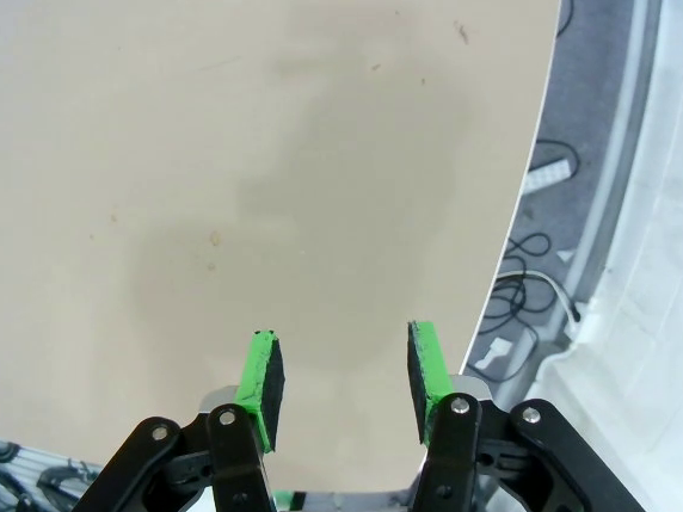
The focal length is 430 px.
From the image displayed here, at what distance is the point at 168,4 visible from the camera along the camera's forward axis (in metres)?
0.23

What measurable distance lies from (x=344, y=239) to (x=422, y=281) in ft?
0.24

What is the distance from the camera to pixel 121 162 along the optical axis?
27.0 cm

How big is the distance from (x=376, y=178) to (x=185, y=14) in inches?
6.82

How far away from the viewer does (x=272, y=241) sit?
30.9cm

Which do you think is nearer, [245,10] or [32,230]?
[245,10]

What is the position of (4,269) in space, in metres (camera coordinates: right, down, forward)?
(-0.286, 0.012, 0.287)

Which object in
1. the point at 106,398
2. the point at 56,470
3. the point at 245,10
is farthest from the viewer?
the point at 56,470

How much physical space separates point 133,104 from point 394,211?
0.656 ft

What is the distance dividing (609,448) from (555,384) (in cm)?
38.4

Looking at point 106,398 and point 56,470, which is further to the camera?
point 56,470

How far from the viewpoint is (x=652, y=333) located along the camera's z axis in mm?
1046

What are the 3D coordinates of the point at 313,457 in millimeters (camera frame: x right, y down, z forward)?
(-29, 207, 411)

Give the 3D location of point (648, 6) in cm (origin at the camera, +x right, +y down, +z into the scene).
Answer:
(104.6, -84.4, 101.5)

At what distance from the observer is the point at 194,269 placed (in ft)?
1.02

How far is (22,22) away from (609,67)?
1472mm

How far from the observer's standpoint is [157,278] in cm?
30.9

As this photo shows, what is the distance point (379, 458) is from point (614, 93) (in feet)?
4.38

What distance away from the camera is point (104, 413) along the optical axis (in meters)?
0.36

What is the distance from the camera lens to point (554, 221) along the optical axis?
1296mm

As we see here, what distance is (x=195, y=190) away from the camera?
0.939ft

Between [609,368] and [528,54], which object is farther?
[609,368]

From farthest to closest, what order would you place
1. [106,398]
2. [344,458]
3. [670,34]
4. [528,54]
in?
[670,34]
[344,458]
[106,398]
[528,54]
